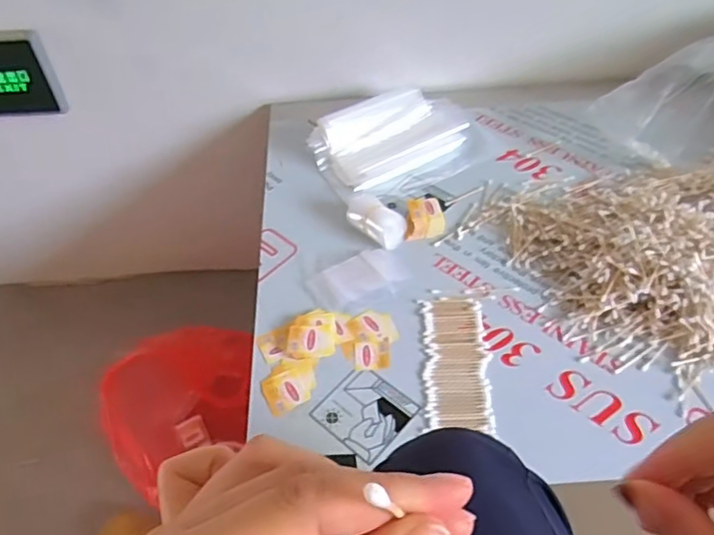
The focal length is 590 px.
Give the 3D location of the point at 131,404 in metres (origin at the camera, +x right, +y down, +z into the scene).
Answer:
(-0.404, 0.246, 1.060)

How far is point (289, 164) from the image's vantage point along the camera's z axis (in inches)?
38.42

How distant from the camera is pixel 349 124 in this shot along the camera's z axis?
0.957 m

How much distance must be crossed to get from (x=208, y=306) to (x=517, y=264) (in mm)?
991

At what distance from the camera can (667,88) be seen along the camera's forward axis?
86.1 cm

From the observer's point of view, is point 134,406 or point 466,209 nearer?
point 466,209

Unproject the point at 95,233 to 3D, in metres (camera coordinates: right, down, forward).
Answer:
(-0.618, -0.081, 1.399)

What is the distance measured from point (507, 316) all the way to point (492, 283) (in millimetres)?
57

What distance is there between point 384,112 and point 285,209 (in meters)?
0.247

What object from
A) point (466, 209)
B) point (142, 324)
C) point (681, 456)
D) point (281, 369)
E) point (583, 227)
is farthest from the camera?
point (142, 324)

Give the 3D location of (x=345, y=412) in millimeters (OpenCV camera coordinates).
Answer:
(-14, 166, 675)

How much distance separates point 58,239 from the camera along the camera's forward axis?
1.418m

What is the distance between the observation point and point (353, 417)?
67.0 centimetres

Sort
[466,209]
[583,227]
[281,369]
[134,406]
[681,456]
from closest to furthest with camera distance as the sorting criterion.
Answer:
[681,456] → [281,369] → [583,227] → [466,209] → [134,406]

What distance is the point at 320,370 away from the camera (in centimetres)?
71.2

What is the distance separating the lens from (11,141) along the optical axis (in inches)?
53.16

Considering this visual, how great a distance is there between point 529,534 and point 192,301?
52.25 inches

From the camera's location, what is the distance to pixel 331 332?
74.1cm

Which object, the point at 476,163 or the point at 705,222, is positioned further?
the point at 476,163

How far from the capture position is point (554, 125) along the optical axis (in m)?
1.022

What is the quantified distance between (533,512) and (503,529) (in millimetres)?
37

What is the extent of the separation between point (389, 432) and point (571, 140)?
0.614 m

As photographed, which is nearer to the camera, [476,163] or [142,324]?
[476,163]
